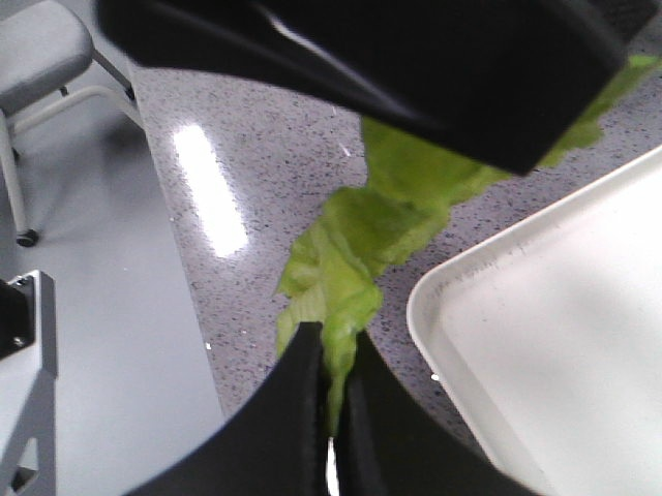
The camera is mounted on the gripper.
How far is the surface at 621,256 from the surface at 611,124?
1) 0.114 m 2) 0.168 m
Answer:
1)
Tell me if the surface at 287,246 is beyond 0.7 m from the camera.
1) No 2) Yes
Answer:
1)
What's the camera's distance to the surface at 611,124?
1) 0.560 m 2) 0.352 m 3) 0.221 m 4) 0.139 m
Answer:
2)
